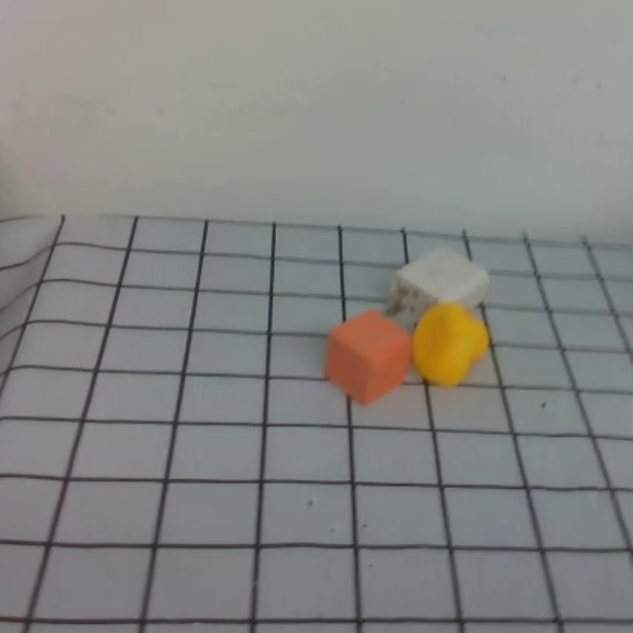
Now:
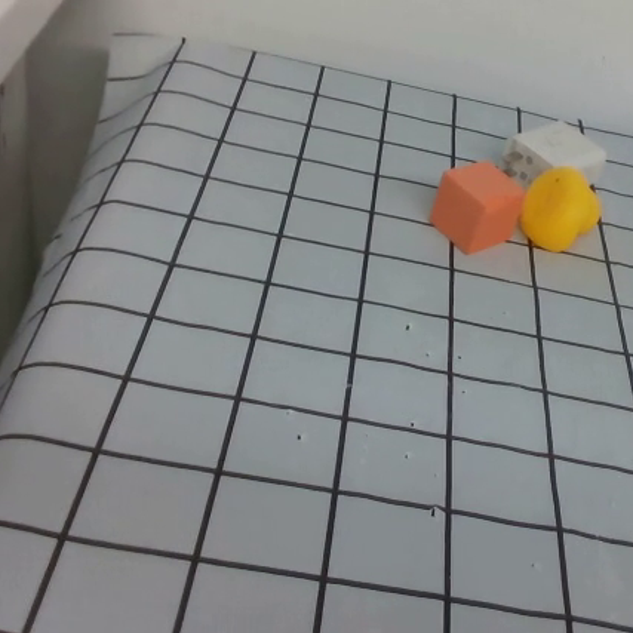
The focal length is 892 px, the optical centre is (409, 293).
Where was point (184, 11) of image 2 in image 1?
[61, 188]
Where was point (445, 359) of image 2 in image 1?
[350, 530]
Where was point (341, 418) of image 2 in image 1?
[249, 622]
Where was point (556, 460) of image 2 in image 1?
[466, 624]
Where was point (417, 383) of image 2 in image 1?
[323, 564]
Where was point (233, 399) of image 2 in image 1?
[138, 622]
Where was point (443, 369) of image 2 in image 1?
[349, 543]
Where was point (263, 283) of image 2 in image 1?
[161, 482]
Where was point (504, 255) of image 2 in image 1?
[401, 399]
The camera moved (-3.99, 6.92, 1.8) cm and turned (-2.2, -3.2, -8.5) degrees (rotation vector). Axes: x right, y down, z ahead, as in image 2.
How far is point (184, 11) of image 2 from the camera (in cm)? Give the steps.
In image 1: (61, 188)
Lens distortion: small
Without the rotation = (61, 188) rotated by (2.2, 3.2, 8.5) degrees = (137, 109)
Disparity in y = 109 - 11 = 98 px
Pixels from centre = 109 - 293 = -184 px
Depth = (focal length × move down - pixels from centre × move ahead) / disparity = (892 × 6.92 - (-184) × 1.8) / 98 = (6172.64 - (-331.2)) / 98 = 6503.84 / 98 = 66.4 cm
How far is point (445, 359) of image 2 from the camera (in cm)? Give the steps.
In image 1: (350, 530)
Lens distortion: small
Without the rotation = (350, 530) rotated by (2.2, 3.2, 8.5) degrees = (369, 486)
Disparity in y = 486 - 359 = 127 px
Pixels from centre = 486 - 293 = 193 px
Depth = (focal length × move down - pixels from centre × move ahead) / disparity = (892 × 6.92 - 193 × 1.8) / 127 = (6172.64 - 347.4) / 127 = 5825.24 / 127 = 45.9 cm
